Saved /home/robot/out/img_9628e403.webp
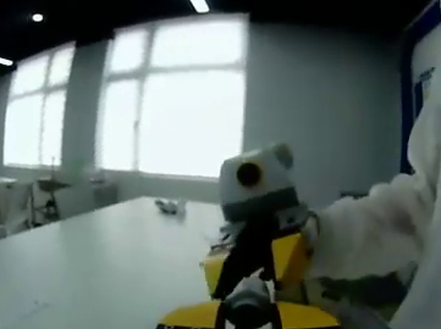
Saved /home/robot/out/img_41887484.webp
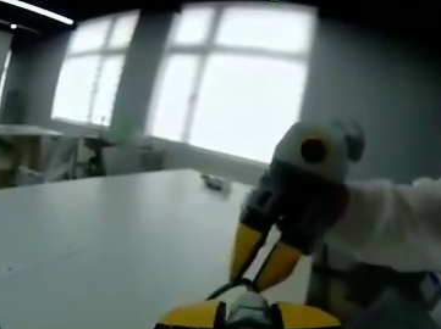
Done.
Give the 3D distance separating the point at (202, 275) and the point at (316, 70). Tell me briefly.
Roughly 7.3 ft.
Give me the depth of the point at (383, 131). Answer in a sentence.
That's 6.6 ft.
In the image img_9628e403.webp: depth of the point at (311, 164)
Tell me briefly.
7.6 ft, roughly.
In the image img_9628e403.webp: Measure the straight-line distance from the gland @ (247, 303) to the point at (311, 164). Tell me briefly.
Somewhere around 7.8 ft.
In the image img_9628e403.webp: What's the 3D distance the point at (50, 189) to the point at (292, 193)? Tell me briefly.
Estimated: 10.6 ft.
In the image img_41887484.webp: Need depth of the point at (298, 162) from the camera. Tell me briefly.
0.8 ft, roughly.
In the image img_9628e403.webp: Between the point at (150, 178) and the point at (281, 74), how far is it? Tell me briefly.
Around 5.6 ft, point to point.
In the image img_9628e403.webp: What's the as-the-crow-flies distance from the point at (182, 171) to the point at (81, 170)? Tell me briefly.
Looks like 4.4 ft.
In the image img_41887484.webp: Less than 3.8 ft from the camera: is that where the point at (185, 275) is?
Yep.
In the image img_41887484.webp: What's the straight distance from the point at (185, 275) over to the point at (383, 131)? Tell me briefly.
7.3 ft or so.
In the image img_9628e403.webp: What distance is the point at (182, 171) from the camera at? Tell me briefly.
Close to 8.7 ft.
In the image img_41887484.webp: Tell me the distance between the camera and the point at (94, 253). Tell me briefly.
2.0 ft or so.
